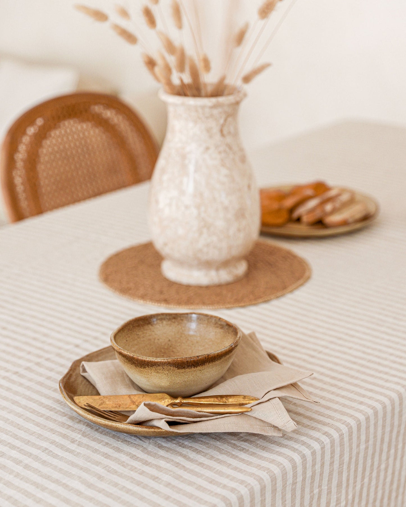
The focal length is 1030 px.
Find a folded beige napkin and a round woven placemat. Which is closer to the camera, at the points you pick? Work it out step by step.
Folded beige napkin: at (232, 381), depth ≈ 124.2 cm
Round woven placemat: at (168, 294), depth ≈ 160.5 cm
Compare the depths: 124.2 < 160.5
Closer: folded beige napkin
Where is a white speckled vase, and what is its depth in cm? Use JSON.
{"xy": [204, 193], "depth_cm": 157.5}
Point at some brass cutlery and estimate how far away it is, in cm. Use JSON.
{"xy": [169, 402], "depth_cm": 119.3}
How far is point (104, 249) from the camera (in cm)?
181.7
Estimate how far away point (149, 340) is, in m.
1.28
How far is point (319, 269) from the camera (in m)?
1.70
